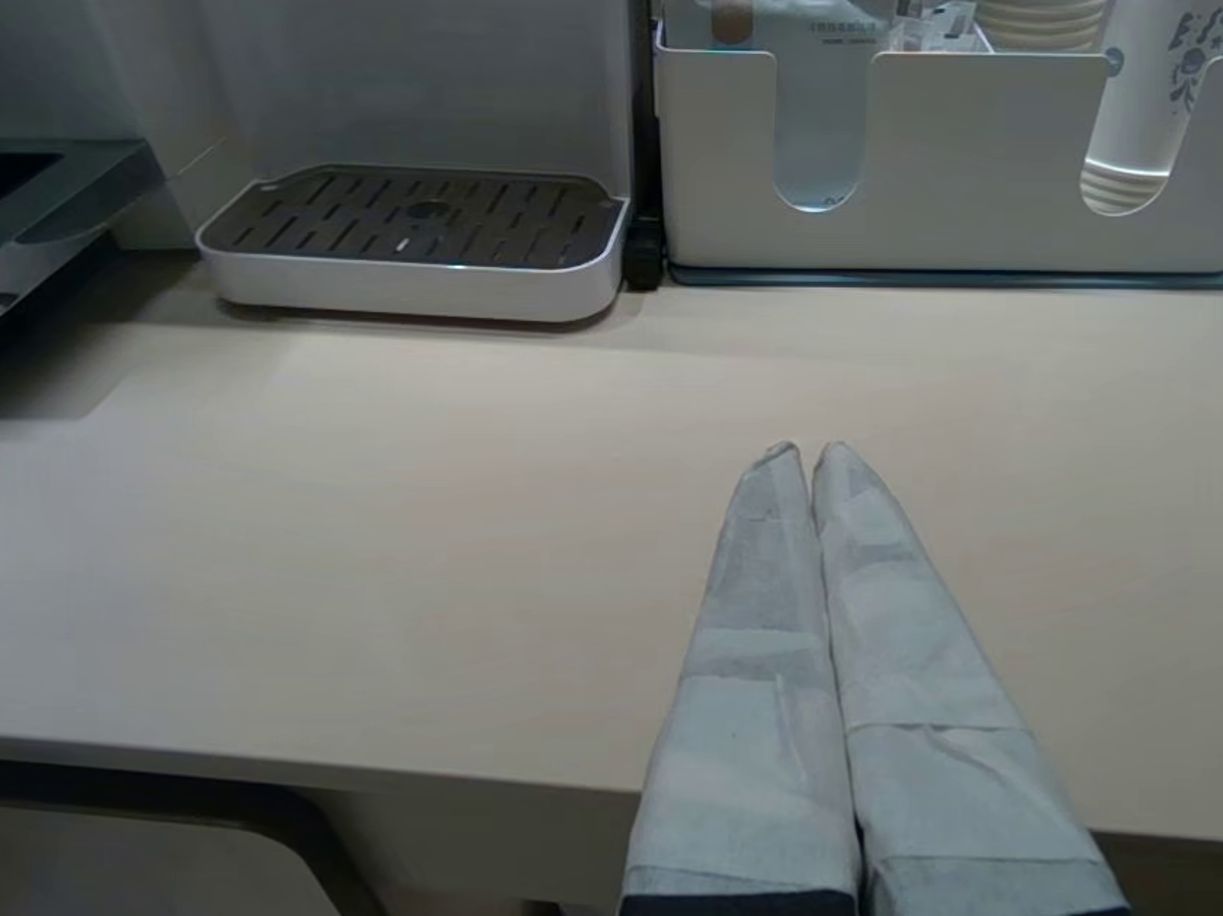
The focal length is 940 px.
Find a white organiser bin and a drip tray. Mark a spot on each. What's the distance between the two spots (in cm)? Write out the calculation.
White organiser bin: pixel (968, 203), depth: about 43.5 cm
Drip tray: pixel (458, 244), depth: about 42.4 cm
Gap in the image plane: about 23.4 cm
Depth gap = 43.5 - 42.4 = 1.1 cm
Total distance = sqrt(gap in the image plane^2 + depth gap^2) = sqrt(23.4^2 + 1.1^2) = 23.4 cm
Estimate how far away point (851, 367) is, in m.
0.41
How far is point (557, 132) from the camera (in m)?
0.46
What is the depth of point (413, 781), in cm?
26.9
